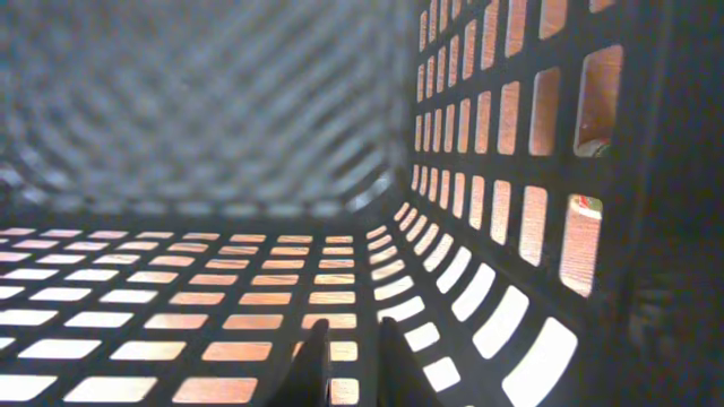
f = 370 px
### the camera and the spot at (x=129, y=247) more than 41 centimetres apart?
no

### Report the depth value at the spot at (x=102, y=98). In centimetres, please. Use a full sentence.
Along the camera's viewing axis, the spot at (x=102, y=98) is 28.6 centimetres out.

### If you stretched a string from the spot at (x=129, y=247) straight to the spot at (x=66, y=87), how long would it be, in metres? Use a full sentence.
From the spot at (x=129, y=247) to the spot at (x=66, y=87) it is 0.141 metres.

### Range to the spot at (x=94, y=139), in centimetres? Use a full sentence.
The spot at (x=94, y=139) appears at a camera distance of 29.1 centimetres.

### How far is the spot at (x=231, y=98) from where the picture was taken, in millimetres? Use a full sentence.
From where the picture was taken, the spot at (x=231, y=98) is about 286 millimetres away.

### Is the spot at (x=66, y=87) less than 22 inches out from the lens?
yes

